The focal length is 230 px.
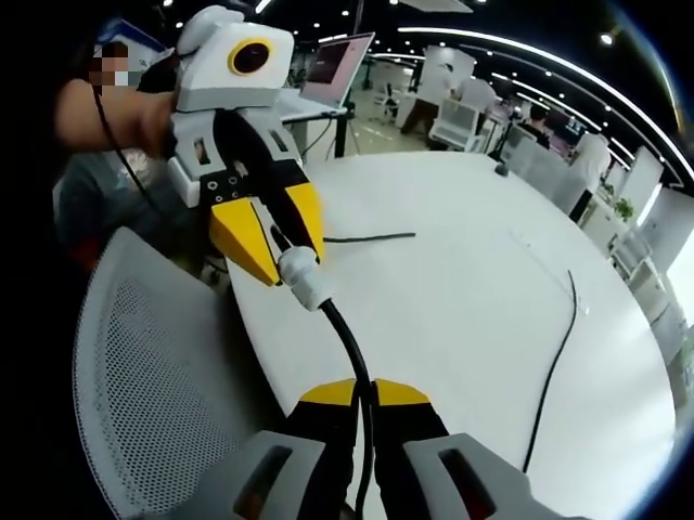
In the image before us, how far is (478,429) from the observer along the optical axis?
193mm

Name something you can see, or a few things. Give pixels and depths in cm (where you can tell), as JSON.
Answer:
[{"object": "mesh chair", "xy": [141, 380]}, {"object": "cable", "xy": [347, 337]}, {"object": "gland", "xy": [300, 276], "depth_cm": 11.3}]

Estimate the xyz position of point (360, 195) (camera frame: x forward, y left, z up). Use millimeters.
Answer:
(479, -8, 157)

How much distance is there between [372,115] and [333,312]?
4893 millimetres

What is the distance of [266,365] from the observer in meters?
0.226

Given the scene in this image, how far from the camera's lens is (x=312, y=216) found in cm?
13.3

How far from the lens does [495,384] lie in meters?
0.233

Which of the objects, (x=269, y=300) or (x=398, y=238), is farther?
(x=398, y=238)

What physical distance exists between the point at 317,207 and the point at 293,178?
26 mm

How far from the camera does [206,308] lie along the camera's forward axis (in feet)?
0.828

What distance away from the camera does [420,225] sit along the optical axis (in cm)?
43.2

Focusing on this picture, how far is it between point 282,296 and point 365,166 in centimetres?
45.6

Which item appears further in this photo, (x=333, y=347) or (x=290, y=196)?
(x=333, y=347)

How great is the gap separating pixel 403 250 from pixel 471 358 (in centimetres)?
20.3

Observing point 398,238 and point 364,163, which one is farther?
point 364,163

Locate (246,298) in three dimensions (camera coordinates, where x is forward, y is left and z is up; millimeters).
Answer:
(279, 146, -40)

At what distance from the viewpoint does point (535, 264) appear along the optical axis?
41.0 centimetres

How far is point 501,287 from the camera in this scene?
349 millimetres
